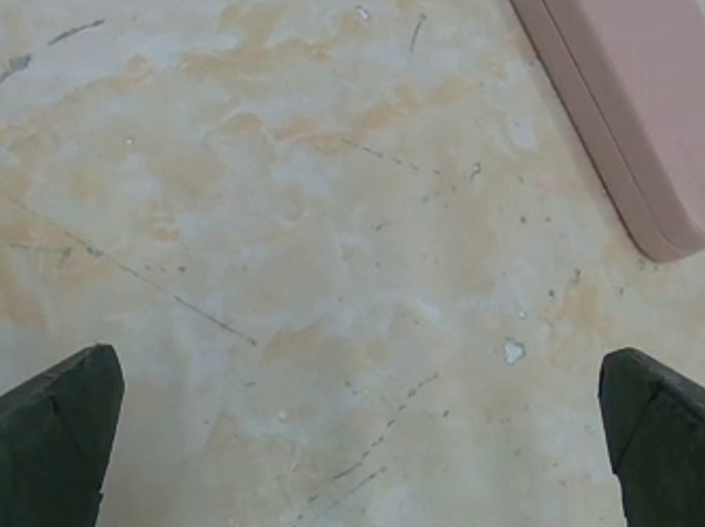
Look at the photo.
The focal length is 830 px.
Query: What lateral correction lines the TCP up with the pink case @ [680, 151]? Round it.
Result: Right 12 cm
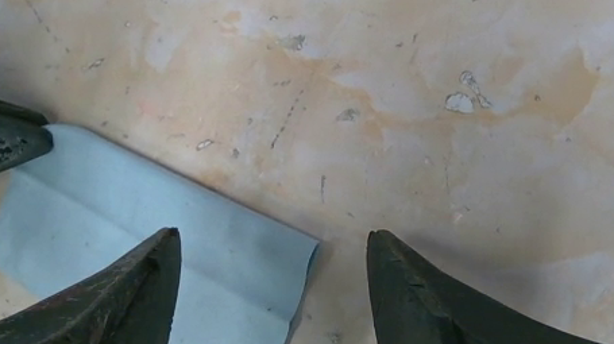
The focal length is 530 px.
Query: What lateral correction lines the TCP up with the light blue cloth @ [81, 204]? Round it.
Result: Left 8 cm
